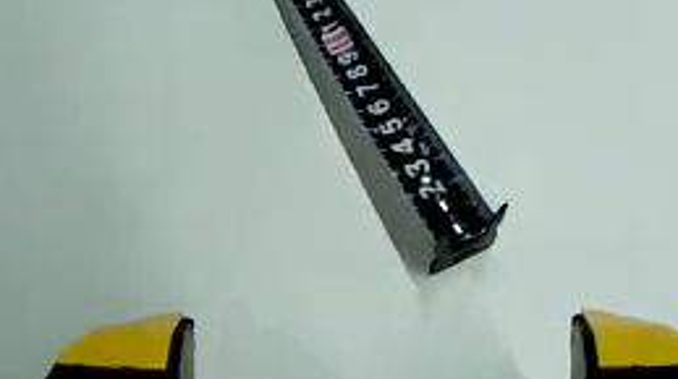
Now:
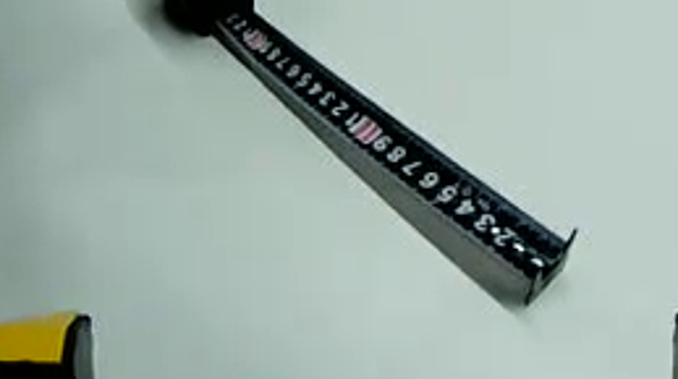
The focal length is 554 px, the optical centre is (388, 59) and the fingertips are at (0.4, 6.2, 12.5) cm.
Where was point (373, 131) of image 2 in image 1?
[343, 44]
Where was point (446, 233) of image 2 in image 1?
[373, 169]
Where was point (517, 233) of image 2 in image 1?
[446, 190]
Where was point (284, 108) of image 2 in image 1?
[272, 2]
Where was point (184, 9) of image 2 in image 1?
out of view
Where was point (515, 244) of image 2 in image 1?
[440, 201]
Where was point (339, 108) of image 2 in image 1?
[321, 13]
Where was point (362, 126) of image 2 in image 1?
[335, 36]
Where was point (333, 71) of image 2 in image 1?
out of view
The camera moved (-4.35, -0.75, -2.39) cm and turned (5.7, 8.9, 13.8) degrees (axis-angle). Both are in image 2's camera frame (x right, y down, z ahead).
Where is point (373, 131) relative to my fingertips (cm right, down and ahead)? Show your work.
Match in image 1: (343, 44)
Lens distortion: small
Without the rotation = (343, 44) rotated by (-5.7, -8.9, -13.8) degrees = (259, 121)
Disparity in x = 259 - 373 = -114 px
Pixels from centre = 259 - 388 = -129 px
Depth = (focal length * move right - pixels from centre * move ahead) / disparity = (554 * (-4.35) - (-129) * (-2.39)) / (-114) = (-2409.9 - 308.31) / (-114) = -2718.21 / (-114) = 23.8 cm
Right of the camera = (x - centre x) * depth / focal length = (373 - 388) * 23.8 / 554 = -0.6 cm
Down from the camera = (y - centre y) * depth / focal length = (131 - 59) * 23.8 / 554 = 3.1 cm
Offset = (right, down, depth) - fingertips = (-0.6, 3.1, 23.8) - (0.4, 6.2, 12.5) = (-1.0, -3.1, 11.3) cm
Between the fingers? no
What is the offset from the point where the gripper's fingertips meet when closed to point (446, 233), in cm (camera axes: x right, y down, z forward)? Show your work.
Match in image 1: (373, 169)
Lens distortion: small
Without the rotation = (373, 169) rotated by (-5.7, -8.9, -13.8) degrees = (320, 240)
Disparity in x = 320 - 446 = -126 px
Pixels from centre = 320 - 388 = -68 px
Depth = (focal length * move right - pixels from centre * move ahead) / disparity = (554 * (-4.35) - (-68) * (-2.39)) / (-126) = (-2409.9 - 162.52) / (-126) = -2572.42 / (-126) = 20.4 cm
Right of the camera ~ 2.2 cm
Down from the camera ~ 6.7 cm
Offset = (right, down, depth) - fingertips = (2.2, 6.7, 20.4) - (0.4, 6.2, 12.5) = (1.8, 0.5, 7.9) cm
Between the fingers? no
